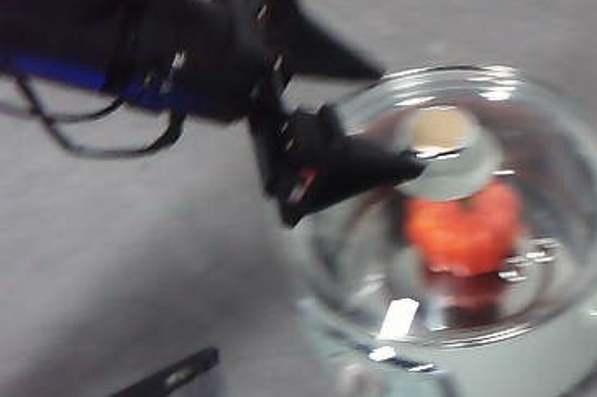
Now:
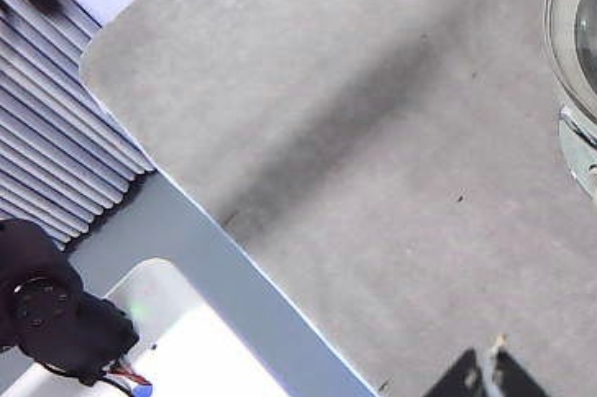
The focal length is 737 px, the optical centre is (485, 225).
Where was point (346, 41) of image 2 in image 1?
[69, 245]
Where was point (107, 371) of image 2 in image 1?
out of view
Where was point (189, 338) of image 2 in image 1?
out of view
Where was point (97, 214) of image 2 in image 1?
out of view
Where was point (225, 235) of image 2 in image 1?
out of view
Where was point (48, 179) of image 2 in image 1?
out of view
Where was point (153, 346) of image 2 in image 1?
out of view
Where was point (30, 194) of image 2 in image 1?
out of view
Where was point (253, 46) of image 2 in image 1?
out of view
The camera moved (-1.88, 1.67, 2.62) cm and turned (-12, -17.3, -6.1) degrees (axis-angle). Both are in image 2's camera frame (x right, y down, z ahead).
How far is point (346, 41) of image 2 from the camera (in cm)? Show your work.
In image 1: (69, 245)
Lens distortion: small
Without the rotation = (69, 245) rotated by (12, 17.3, 6.1) degrees = (329, 65)
Parallax in y = 65 - 41 = 24 px
Pixels from centre = 65 - 225 = -160 px
Depth = (focal length × move down - pixels from centre × move ahead) / parallax = (737 × 1.67 - (-160) × 2.62) / 24 = (1230.79 - (-419.2)) / 24 = 1649.99 / 24 = 68.7 cm
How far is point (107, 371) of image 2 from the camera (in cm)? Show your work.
In image 1: out of view, so can't triangulate
Estimated depth ≈ 58.7 cm
